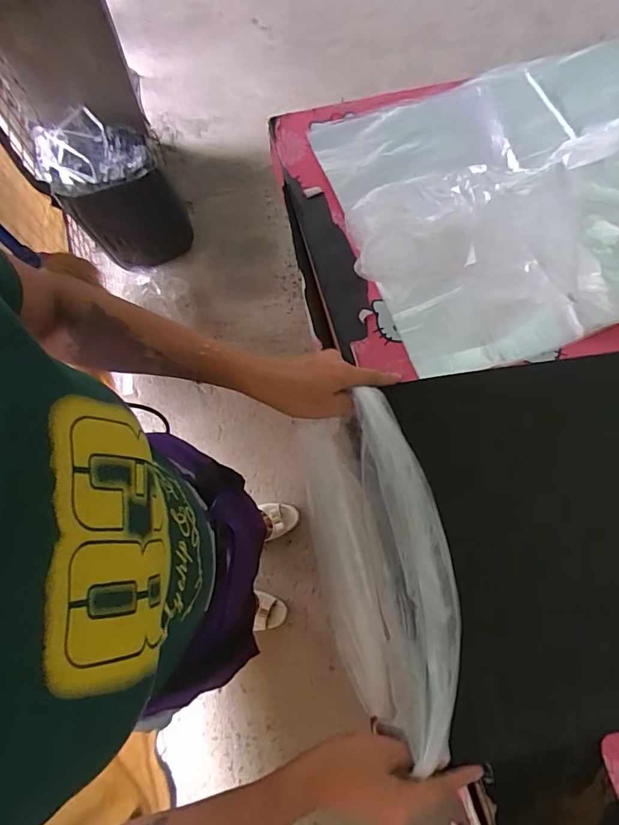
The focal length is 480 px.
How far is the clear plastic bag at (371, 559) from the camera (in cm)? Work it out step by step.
Opposite edges: (354, 389), (446, 765)
Physical size ≈ 38.8 cm
Size in the image = √((446 − 354)² + (765 − 389)²) = 387 px
Distance from the camera = focal length × physical size / size in the image = 480 × 38.8 / 387 = 48.1 cm
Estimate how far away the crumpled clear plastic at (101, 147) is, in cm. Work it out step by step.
Opposite edges: (41, 173), (148, 139)
Physical size ≈ 31.6 cm
Size in the image = √((148 − 41)² + (173 − 139)²) = 112 px
Distance from the camera = focal length × physical size / size in the image = 480 × 31.6 / 112 = 135.4 cm
